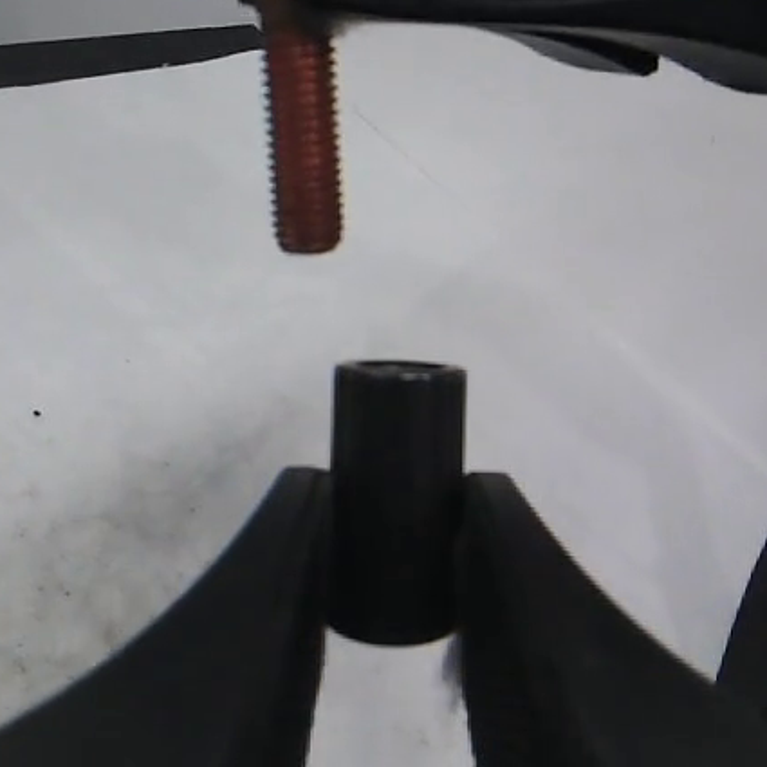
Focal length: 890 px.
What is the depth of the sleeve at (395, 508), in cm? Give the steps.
Actual size ≈ 3.4 cm
Edge pixels: (393, 645), (399, 362)
Apparent size = √((399 − 393)² + (645 − 362)²) = 283 px
Distance from the camera = focal length × actual size ÷ apparent size = 890 × 3.4 ÷ 283 = 10.7 cm
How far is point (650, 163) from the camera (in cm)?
71.3
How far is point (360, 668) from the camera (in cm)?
42.3
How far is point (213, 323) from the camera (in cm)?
53.9
